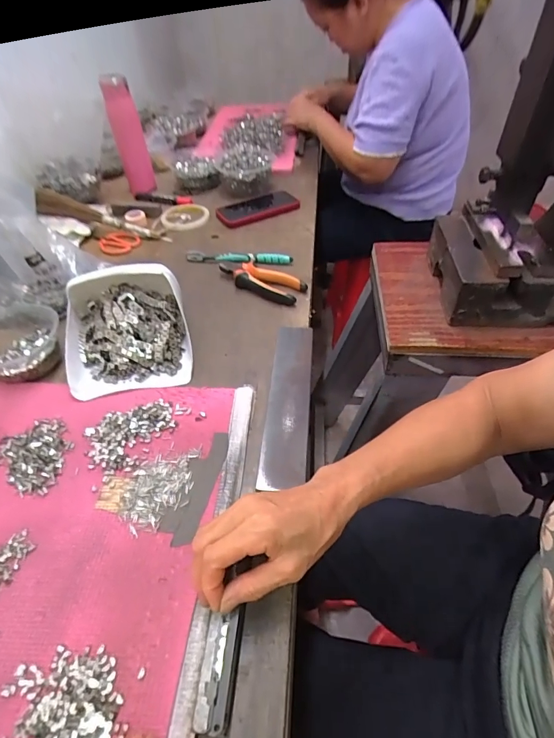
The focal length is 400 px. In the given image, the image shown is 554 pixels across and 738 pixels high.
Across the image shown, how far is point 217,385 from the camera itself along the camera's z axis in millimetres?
510

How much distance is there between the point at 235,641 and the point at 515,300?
1.829 ft

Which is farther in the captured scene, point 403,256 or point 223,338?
point 403,256

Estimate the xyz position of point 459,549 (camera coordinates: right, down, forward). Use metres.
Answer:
(0.215, 0.213, 0.476)

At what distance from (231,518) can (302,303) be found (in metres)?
0.38

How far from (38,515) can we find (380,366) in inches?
34.11

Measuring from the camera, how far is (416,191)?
1.10 m

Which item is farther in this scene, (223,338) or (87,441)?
(223,338)

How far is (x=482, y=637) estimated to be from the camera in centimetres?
41.1

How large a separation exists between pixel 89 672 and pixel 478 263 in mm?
665

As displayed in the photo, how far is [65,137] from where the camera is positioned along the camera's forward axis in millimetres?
807

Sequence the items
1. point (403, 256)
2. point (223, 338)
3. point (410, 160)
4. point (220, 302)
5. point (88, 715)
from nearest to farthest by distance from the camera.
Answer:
1. point (88, 715)
2. point (223, 338)
3. point (220, 302)
4. point (403, 256)
5. point (410, 160)

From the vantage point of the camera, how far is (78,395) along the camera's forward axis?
1.597 feet

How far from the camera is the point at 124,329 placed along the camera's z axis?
0.51 metres

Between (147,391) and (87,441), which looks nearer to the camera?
(87,441)

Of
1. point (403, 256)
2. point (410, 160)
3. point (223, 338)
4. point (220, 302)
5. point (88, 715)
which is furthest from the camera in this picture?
point (410, 160)

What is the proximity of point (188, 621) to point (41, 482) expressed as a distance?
209 mm

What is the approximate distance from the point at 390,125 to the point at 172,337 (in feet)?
2.66

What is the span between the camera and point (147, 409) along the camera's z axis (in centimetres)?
46.3

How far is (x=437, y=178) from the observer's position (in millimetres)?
1081

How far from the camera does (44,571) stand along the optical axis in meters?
0.35

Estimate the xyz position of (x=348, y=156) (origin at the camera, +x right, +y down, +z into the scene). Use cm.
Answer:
(19.3, -57.6, 109.4)

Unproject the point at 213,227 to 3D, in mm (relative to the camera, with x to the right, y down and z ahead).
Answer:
(-123, -273, 776)
